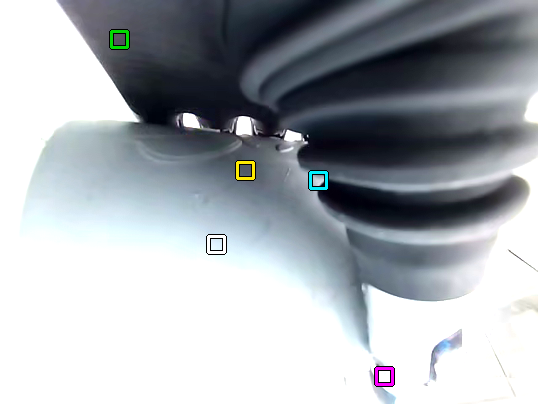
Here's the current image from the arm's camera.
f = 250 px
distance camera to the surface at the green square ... 6 centimeters.
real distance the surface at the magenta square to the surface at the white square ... 7 centimeters.
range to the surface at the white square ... 7 centimeters.
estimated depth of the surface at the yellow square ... 8 centimeters.
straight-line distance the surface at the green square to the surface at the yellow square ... 5 centimeters.
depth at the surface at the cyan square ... 9 centimeters.
